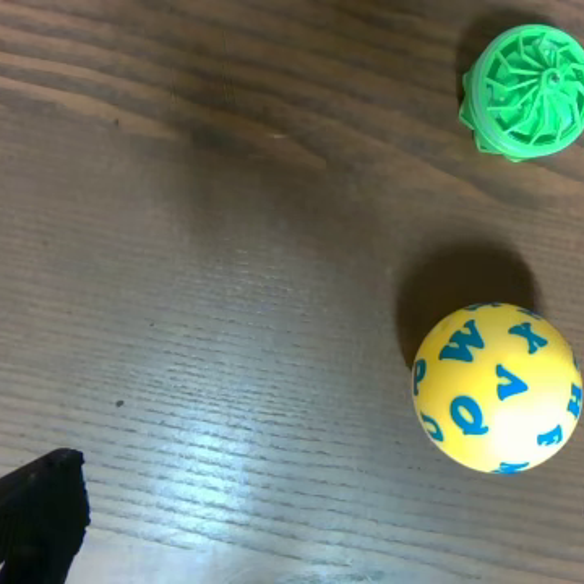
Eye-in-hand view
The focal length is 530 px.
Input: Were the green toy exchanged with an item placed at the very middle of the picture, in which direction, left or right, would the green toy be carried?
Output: Left
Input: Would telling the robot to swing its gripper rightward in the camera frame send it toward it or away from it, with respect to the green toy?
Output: Toward it
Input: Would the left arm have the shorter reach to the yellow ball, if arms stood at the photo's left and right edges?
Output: No
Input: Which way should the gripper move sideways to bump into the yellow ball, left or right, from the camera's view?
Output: Right
